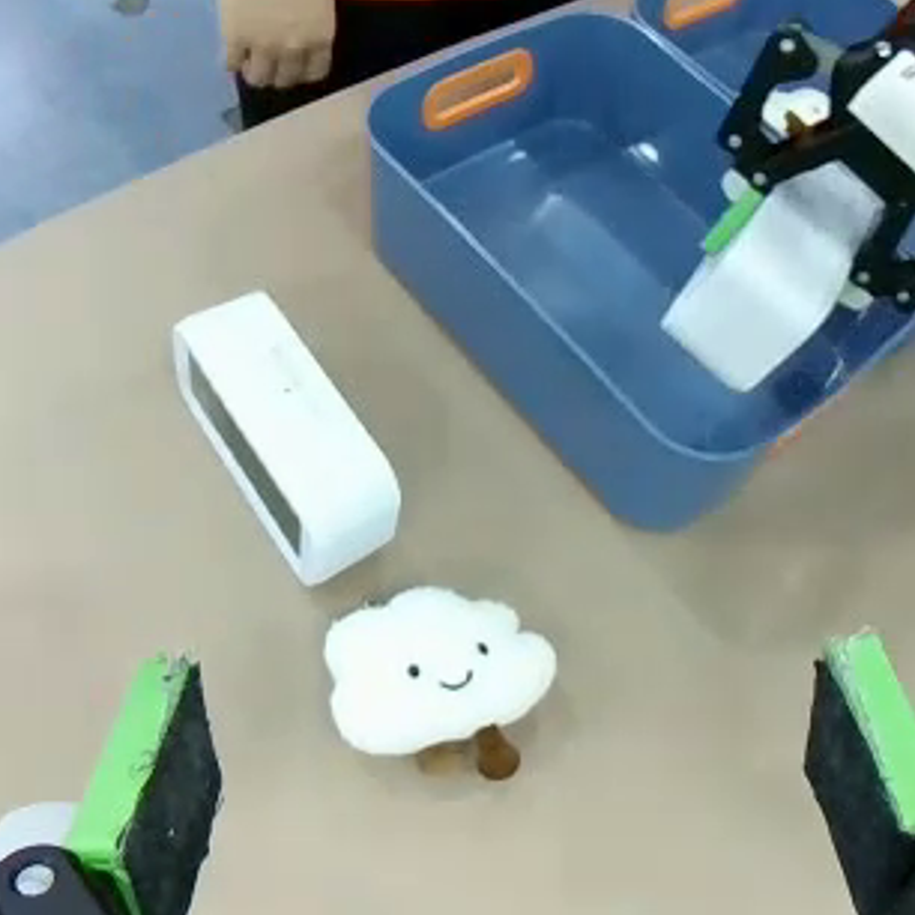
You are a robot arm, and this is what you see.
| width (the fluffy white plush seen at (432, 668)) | 0.095 m |
